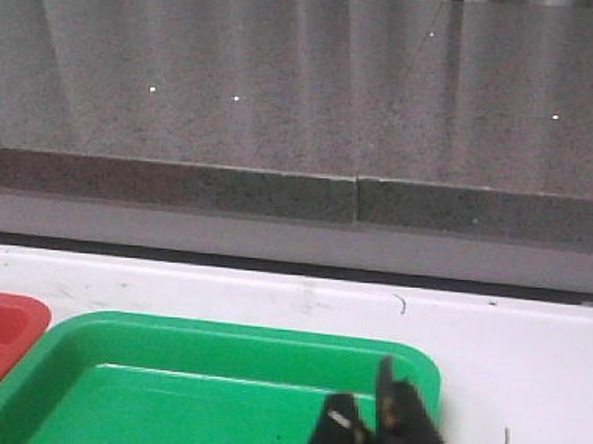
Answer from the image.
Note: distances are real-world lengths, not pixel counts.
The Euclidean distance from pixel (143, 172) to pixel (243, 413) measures 223 mm.
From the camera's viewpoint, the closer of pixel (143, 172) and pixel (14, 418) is pixel (14, 418).
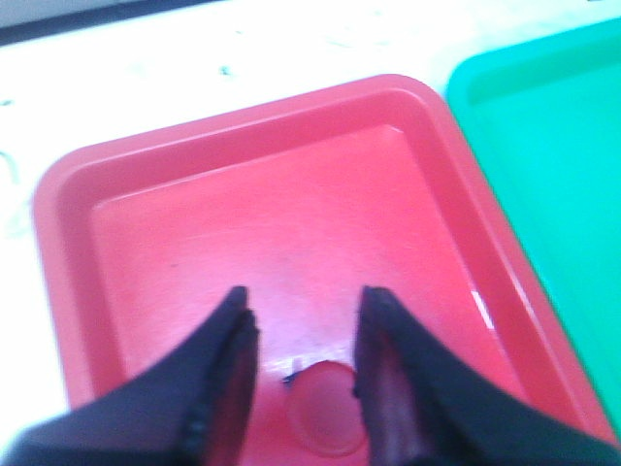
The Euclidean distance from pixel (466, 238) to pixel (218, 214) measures 157 mm.
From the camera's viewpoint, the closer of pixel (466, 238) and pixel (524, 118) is pixel (466, 238).
